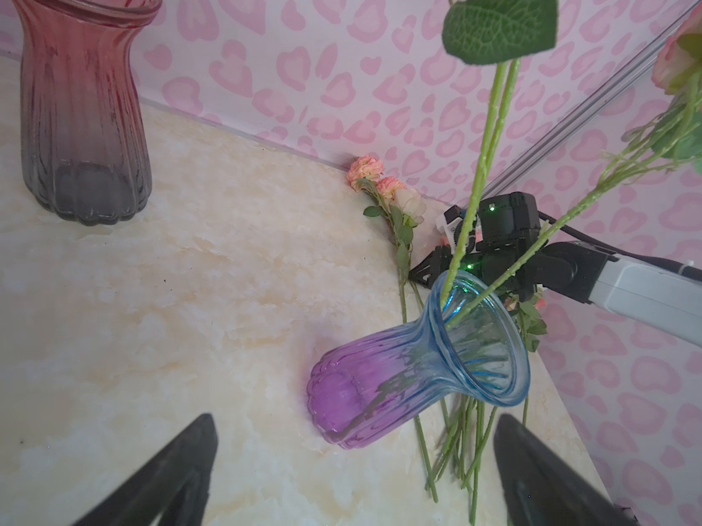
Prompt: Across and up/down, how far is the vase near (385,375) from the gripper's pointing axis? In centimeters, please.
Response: right 3.2 centimeters, then down 11.5 centimeters

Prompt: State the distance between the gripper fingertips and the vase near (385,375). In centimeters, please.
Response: about 17.7 centimeters

